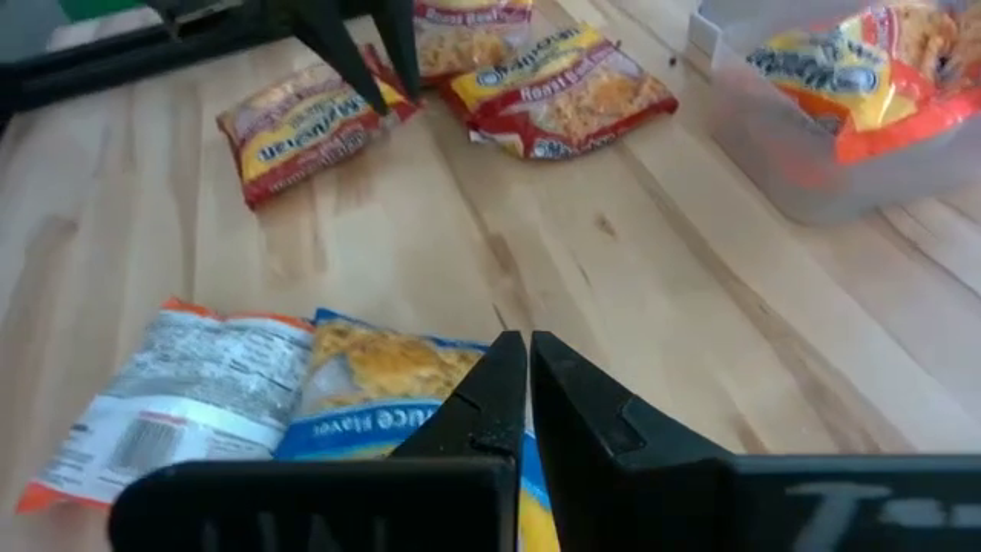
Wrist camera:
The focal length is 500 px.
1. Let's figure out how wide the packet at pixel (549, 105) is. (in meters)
Somewhere near 0.130 meters.
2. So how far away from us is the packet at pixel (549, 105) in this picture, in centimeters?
34.8 centimeters from the camera.
